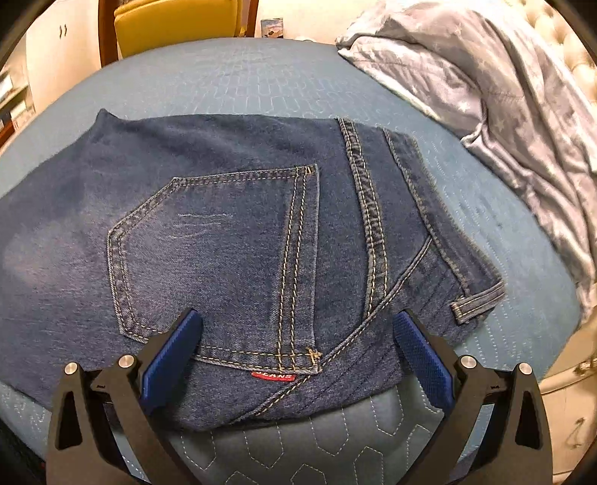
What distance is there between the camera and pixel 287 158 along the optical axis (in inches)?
6.74

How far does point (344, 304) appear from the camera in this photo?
11.7 cm

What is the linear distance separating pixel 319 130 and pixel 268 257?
12.4cm

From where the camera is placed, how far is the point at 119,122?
0.615 ft

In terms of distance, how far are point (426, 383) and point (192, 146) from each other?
0.760 feet

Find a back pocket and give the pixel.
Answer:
(214, 247)

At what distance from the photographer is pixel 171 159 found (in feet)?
0.567

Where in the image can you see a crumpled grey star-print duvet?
(498, 96)

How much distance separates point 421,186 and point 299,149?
4.01 inches

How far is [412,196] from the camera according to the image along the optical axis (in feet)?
0.516

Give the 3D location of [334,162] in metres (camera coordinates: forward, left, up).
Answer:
(0.166, -0.027, 0.060)

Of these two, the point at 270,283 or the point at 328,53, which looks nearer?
the point at 270,283

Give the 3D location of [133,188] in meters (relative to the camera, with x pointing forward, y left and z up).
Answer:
(0.151, 0.134, 0.045)

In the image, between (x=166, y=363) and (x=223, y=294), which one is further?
(x=223, y=294)

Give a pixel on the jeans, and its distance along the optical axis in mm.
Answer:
[231,239], 132 mm

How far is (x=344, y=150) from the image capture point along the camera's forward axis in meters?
0.173

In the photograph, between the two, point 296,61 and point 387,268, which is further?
point 296,61

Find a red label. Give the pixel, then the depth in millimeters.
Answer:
(272, 376), 94 millimeters

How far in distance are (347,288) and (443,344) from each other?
6.0 cm

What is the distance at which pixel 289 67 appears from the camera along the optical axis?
0.455m

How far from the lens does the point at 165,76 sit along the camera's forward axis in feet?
1.270
